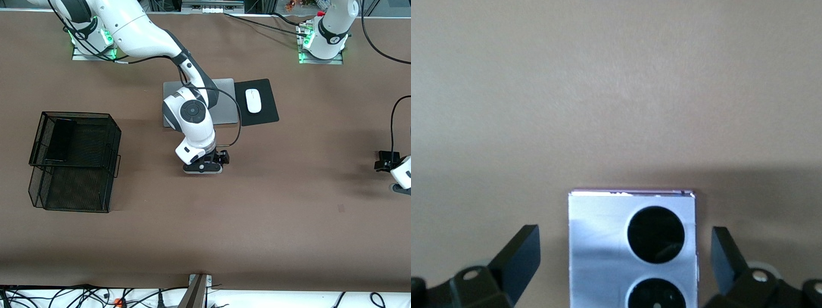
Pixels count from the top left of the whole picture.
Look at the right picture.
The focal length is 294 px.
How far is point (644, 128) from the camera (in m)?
0.181
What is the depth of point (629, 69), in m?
0.183
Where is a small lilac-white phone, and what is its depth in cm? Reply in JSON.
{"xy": [630, 247], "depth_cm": 16.2}
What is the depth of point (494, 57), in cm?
19.6
